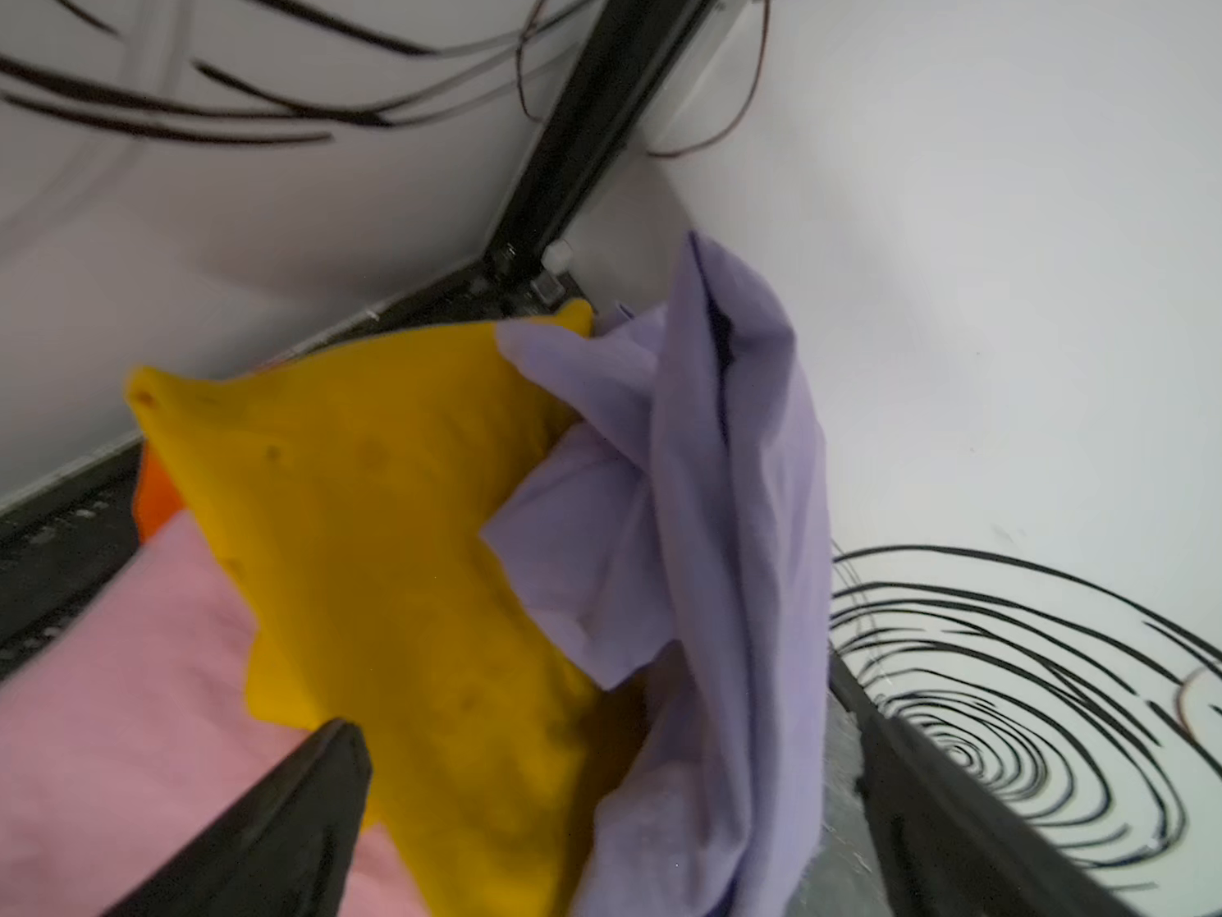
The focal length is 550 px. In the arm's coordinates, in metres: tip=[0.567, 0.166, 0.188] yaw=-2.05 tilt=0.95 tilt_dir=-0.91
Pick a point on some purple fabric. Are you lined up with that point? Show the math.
Purple fabric: pixel (722, 816)
Spot straight below the gripper: (491, 711)
Gap right in the image: about 0.033 m
Gap up in the image: about -0.016 m
Image right, in the arm's axes = (cos(yaw), sin(yaw)) = (cos(-2.05), sin(-2.05)) = (-0.461, -0.887)
Image up, in the arm's axes = (-sin(yaw), cos(yaw)) = (0.887, -0.461)
Move = gap right * image right + gap up * image up = 0.033 * (-0.461, -0.887) + (-0.016) * (0.887, -0.461) = (-0.029, -0.022) m
New position = tip + move = (0.567, 0.166) + (-0.029, -0.022) = (0.538, 0.144) m
Length of the move = sqrt((-0.029)^2 + (-0.022)^2) = 0.036 m
Lined up (within 0.02 m)? 0.036 >= 0.02, so no
